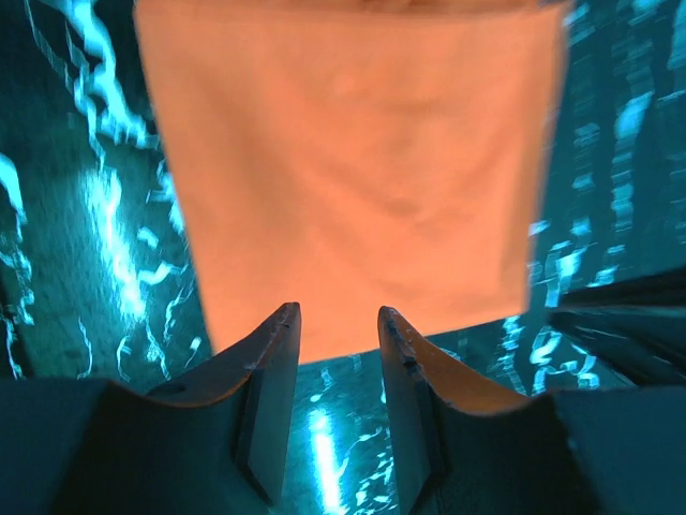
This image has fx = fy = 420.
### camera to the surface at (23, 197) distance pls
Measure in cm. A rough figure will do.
Looks like 19 cm.

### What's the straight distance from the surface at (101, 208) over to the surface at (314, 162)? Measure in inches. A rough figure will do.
4 in

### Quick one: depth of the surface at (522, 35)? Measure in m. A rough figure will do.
I'd estimate 0.23 m.

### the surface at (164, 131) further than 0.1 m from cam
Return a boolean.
True

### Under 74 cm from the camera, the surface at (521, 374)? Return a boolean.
True

